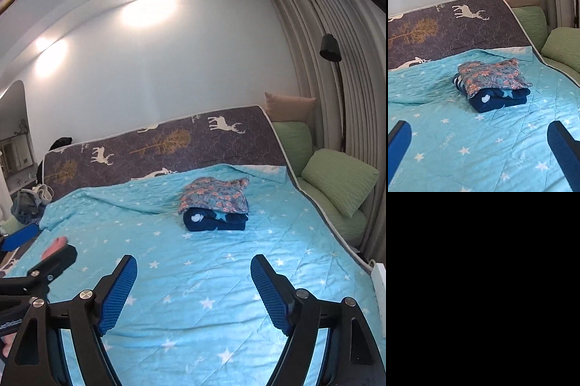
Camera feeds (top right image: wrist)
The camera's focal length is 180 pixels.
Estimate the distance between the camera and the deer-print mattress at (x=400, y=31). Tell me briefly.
106.1 centimeters.
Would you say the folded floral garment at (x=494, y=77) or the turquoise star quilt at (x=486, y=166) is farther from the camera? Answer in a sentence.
The folded floral garment, it's more distant.
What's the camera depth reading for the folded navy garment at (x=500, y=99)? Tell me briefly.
Roughly 57.0 centimeters from the viewpoint.
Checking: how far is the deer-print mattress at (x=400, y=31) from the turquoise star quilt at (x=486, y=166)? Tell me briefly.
Roughly 107.5 centimeters in a straight line.
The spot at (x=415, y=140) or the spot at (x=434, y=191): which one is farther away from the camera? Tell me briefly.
Probably the spot at (x=415, y=140).
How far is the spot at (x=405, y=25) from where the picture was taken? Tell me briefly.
About 108.4 centimeters.
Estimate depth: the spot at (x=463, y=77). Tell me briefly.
About 59.4 centimeters from the camera.
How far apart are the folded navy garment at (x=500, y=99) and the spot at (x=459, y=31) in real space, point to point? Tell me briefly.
~73.3 centimeters
